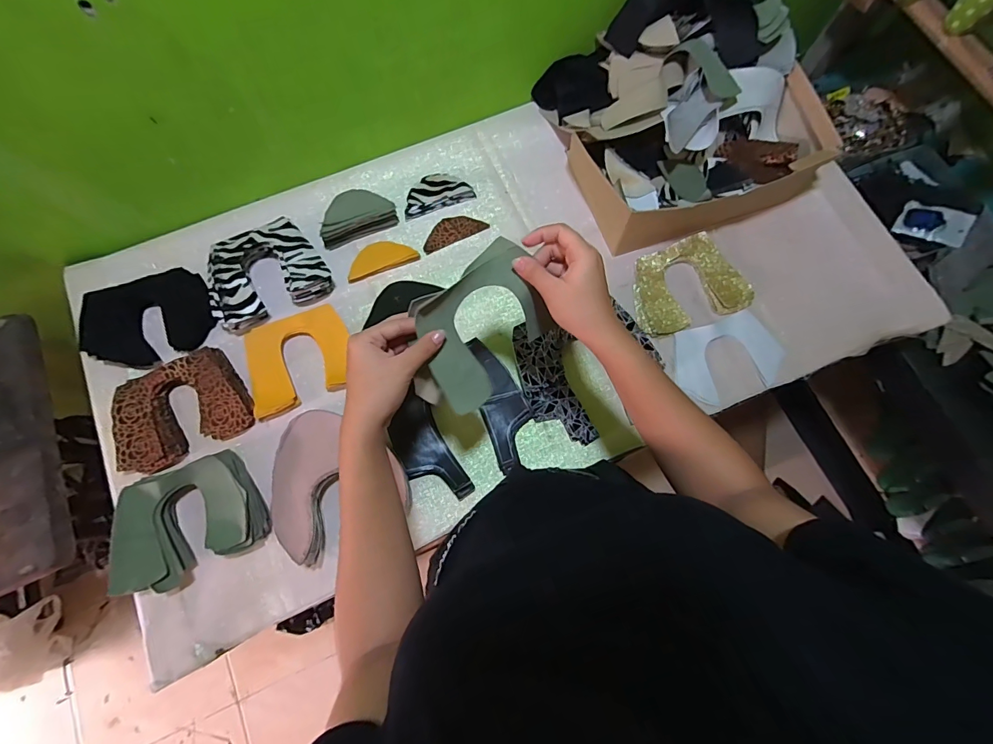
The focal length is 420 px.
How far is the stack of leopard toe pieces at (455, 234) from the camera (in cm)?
67.3
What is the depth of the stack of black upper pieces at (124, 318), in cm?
60.8
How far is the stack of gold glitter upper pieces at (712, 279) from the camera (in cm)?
63.6
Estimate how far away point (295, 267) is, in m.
0.592
